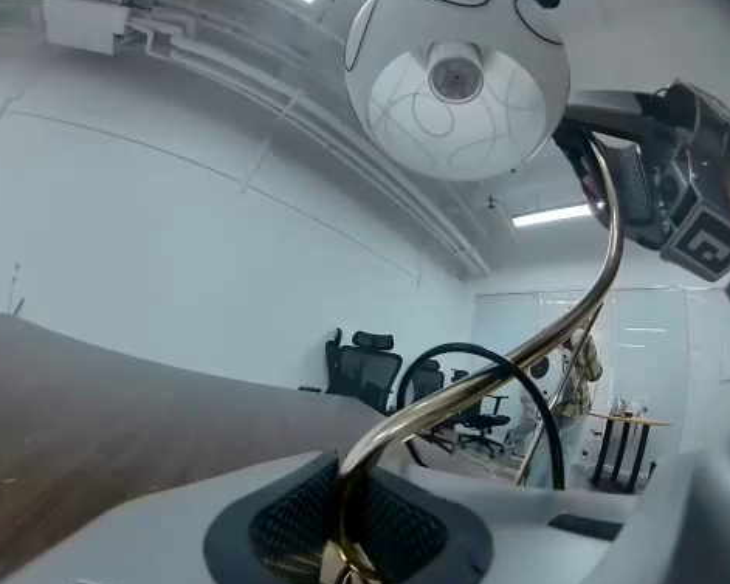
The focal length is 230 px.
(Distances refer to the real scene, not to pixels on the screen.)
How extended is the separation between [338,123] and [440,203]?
80.74 inches

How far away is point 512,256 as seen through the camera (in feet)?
11.555

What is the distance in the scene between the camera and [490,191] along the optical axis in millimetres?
2968

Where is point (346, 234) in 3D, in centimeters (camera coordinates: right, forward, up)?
(-18.5, 239.2, 59.0)

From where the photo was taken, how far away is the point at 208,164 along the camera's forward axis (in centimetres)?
154.5

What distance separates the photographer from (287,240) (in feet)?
6.392

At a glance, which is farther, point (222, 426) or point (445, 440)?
point (445, 440)

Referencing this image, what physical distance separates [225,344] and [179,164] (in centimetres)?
143.1

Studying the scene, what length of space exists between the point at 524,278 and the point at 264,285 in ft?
11.756

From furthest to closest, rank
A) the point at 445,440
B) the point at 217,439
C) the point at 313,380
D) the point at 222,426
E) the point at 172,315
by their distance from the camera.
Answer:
the point at 445,440 → the point at 313,380 → the point at 172,315 → the point at 222,426 → the point at 217,439

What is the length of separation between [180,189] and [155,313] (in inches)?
36.27

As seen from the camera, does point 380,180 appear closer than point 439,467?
No

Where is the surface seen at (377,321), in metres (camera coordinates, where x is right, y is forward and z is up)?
(0.138, 2.552, -0.321)

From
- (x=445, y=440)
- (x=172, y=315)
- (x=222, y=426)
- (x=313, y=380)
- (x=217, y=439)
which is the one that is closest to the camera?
(x=217, y=439)

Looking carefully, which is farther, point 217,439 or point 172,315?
point 172,315

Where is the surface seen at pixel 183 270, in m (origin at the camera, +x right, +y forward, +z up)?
(-1.260, 1.387, 0.194)

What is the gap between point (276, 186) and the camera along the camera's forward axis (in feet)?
6.308

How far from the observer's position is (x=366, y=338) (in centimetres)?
181.4

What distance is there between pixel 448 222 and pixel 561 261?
193.4 centimetres

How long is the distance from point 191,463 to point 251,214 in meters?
1.946

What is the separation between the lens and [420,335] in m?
3.052

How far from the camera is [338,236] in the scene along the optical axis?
7.626 feet

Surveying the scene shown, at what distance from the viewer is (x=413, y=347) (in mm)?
2927
